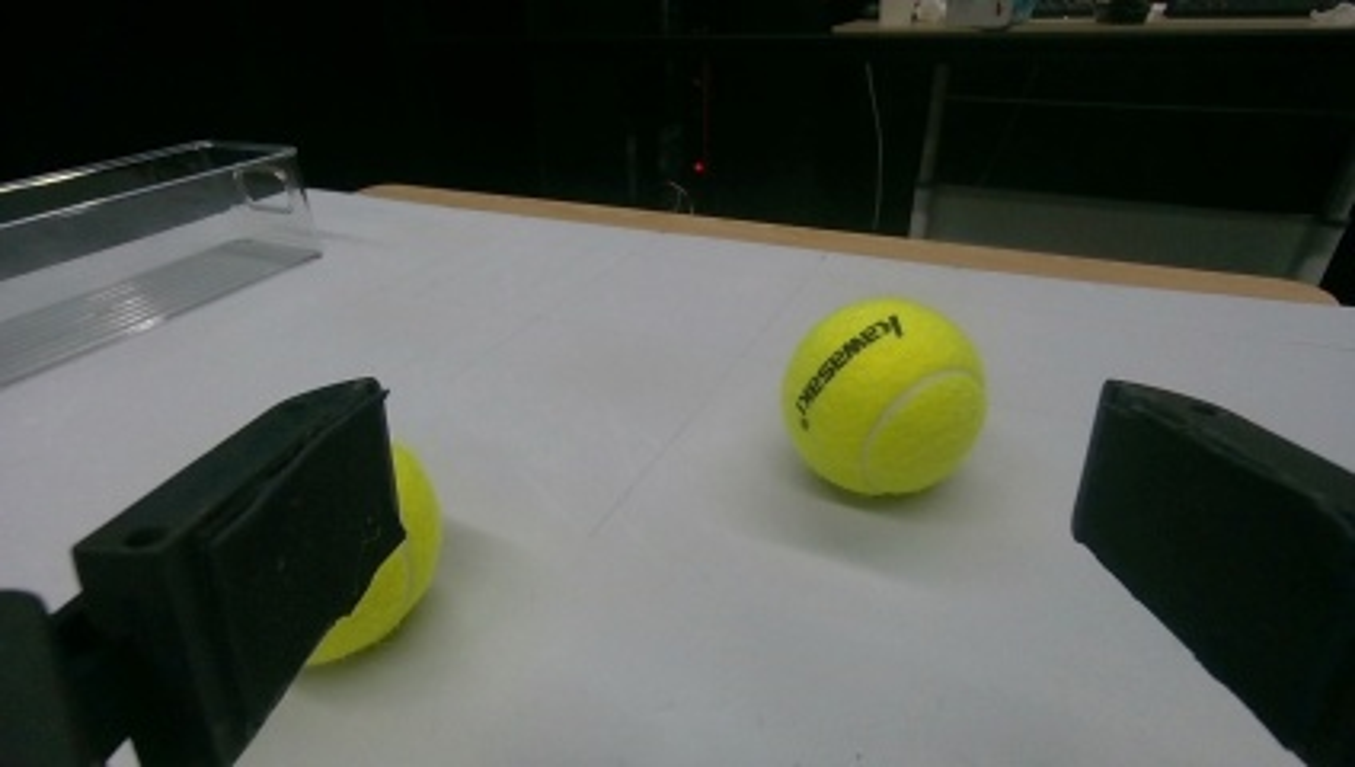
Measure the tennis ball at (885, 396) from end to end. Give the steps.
Real size ≈ 6.2 cm
Opposite edges: (784, 396), (985, 396)
Size in pixels = 985 - 784 = 201 px
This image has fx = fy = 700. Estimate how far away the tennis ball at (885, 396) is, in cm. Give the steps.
Distance from the camera = focal length * real size / size in pixels = 700 * 6.2 / 201 = 21.6 cm
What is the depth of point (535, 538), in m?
0.234
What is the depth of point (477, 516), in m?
0.244
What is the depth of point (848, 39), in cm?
122.1
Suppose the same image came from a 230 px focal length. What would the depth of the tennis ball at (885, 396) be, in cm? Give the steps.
Distance from the camera = focal length * real size / size in pixels = 230 * 6.2 / 201 = 7.1 cm
